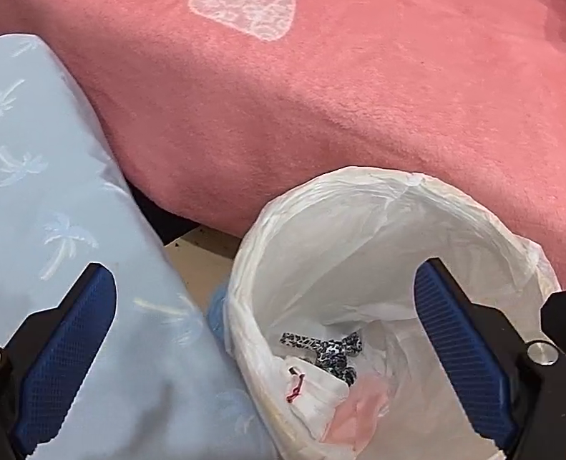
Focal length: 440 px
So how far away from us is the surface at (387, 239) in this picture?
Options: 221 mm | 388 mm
388 mm
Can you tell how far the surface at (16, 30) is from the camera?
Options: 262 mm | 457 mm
457 mm
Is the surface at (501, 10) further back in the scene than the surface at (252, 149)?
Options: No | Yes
Yes
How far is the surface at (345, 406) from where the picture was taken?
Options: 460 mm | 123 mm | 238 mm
460 mm
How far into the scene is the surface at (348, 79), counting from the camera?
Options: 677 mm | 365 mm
365 mm
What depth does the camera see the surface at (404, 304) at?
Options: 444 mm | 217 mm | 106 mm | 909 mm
444 mm
